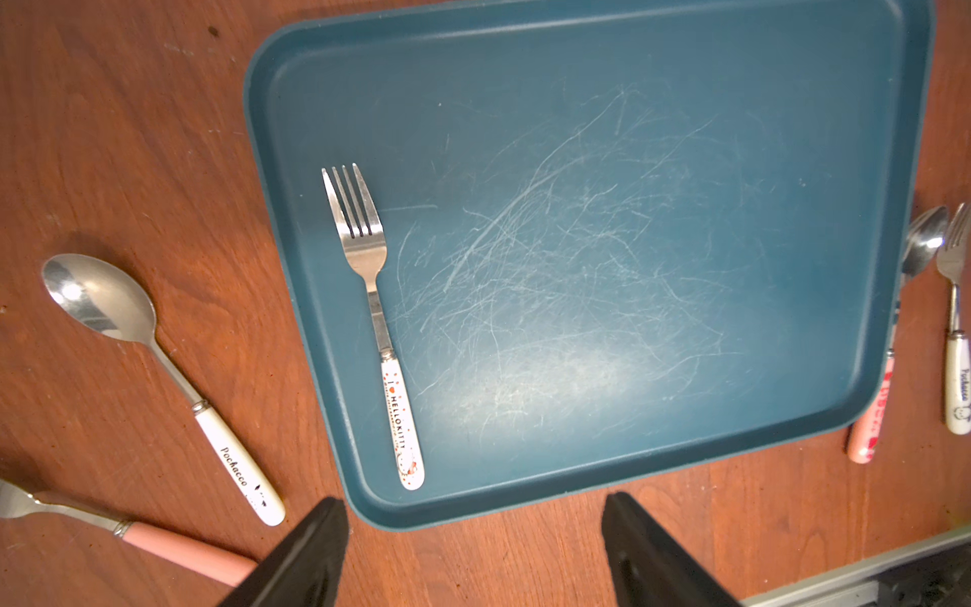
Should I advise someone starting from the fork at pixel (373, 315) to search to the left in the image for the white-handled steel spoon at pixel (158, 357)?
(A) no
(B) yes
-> B
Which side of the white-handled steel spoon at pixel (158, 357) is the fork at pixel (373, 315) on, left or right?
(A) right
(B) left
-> A
